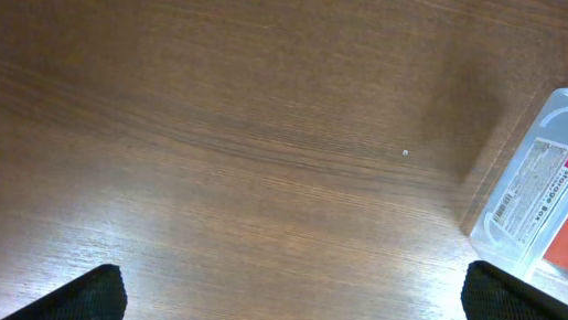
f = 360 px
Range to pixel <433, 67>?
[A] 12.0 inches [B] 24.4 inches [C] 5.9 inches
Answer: A
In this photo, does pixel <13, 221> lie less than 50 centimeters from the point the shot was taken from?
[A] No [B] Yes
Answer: B
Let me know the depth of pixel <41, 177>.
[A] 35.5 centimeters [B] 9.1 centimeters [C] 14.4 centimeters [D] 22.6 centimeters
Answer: A
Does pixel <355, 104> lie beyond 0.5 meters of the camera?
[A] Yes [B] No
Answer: B
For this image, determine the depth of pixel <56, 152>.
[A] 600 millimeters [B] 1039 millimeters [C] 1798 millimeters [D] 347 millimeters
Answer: D
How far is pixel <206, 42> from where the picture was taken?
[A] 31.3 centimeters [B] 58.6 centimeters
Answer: A
